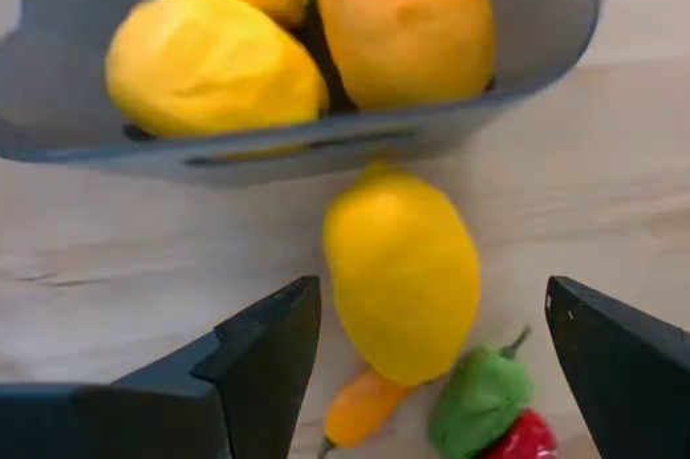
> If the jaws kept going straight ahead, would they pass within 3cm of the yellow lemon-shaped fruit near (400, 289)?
Yes.
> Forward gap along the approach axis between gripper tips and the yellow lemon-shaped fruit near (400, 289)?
Approx. 1.4cm.
